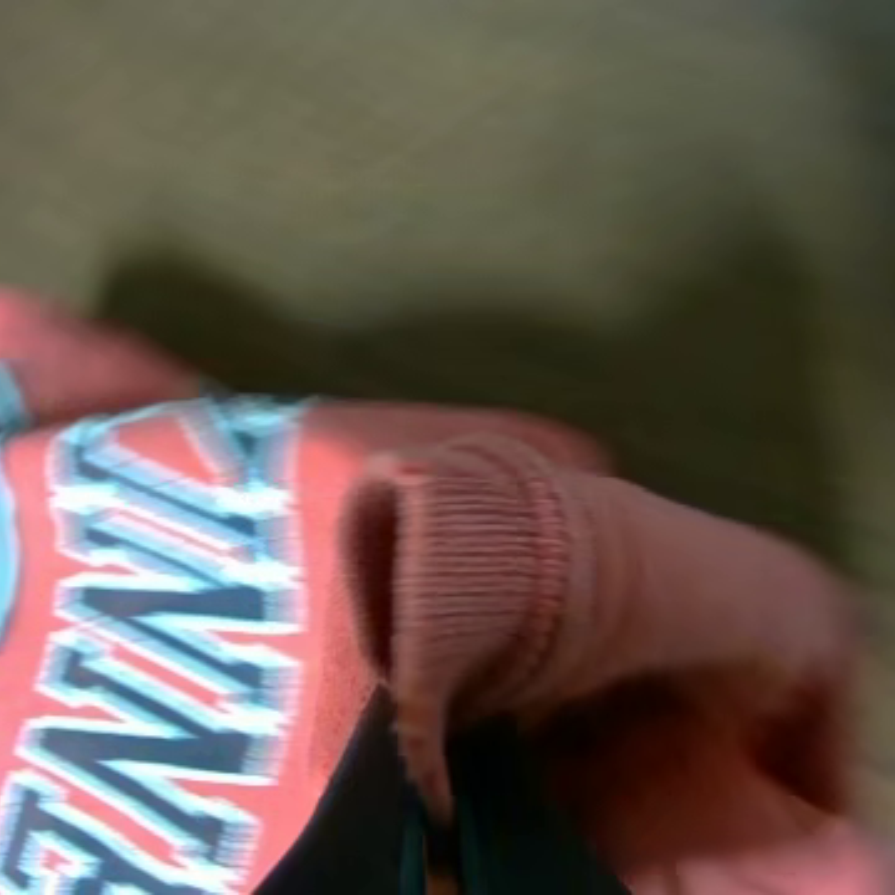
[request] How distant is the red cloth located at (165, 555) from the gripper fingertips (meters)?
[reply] 0.065 m
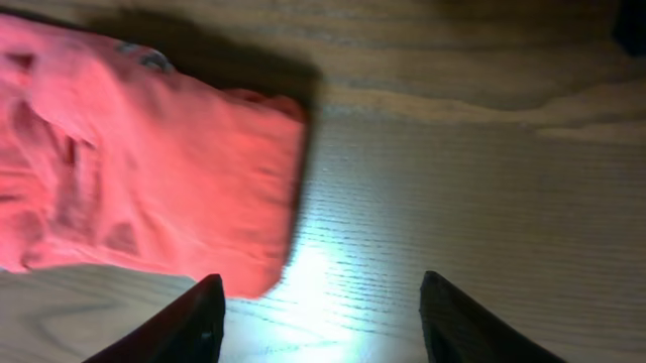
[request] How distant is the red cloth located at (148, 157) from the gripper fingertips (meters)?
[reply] 0.159 m
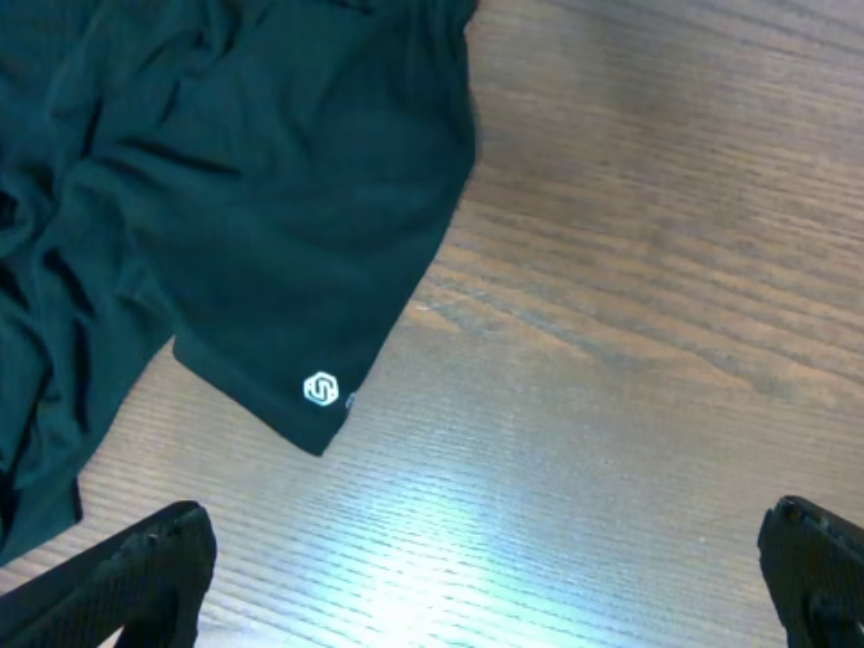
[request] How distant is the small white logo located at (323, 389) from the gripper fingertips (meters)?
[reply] 0.235 m
